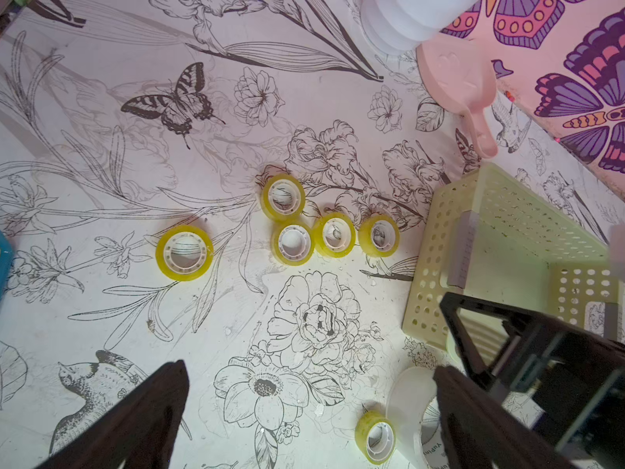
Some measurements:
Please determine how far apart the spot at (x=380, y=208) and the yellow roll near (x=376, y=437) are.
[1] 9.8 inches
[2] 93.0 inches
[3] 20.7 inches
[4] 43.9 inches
1
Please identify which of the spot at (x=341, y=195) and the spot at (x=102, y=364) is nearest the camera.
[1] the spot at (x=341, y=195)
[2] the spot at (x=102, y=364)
2
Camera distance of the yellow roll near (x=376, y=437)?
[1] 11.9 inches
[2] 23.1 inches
1
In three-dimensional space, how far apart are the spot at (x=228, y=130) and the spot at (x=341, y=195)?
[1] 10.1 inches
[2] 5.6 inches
2
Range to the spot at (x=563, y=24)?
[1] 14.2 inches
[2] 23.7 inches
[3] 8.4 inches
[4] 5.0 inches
1
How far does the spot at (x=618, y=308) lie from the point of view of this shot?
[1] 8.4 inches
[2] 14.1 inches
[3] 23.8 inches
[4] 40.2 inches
2
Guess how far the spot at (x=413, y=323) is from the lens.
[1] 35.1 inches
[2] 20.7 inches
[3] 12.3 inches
3
